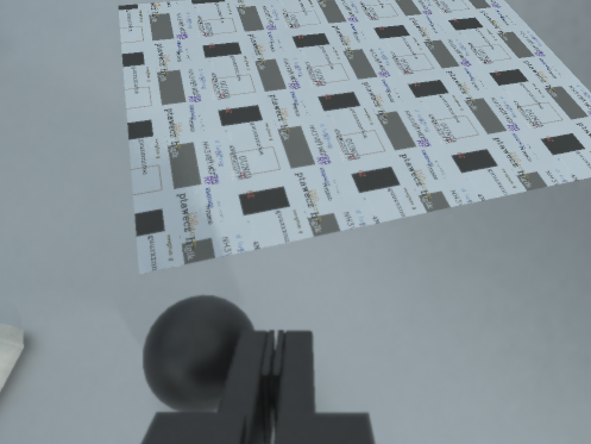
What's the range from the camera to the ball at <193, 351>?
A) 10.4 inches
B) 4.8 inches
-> B) 4.8 inches
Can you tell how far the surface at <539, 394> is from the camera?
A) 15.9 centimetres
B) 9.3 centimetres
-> A) 15.9 centimetres
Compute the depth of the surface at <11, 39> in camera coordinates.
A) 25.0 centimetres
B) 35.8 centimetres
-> A) 25.0 centimetres
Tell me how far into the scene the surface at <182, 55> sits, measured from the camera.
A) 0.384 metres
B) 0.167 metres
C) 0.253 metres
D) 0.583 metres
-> C) 0.253 metres
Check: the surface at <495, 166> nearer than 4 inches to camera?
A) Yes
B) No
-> B) No
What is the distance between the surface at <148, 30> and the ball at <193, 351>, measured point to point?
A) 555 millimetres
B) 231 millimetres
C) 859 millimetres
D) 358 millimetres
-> B) 231 millimetres
